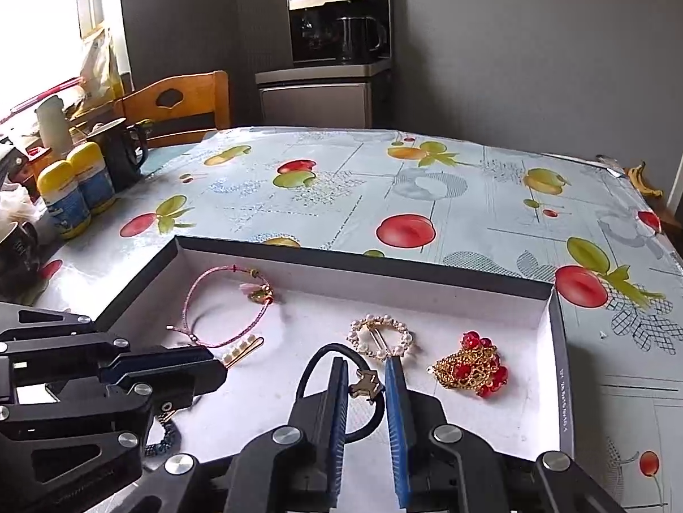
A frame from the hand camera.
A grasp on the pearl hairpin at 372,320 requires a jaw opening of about 4 cm.
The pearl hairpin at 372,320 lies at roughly 22 cm from the camera.
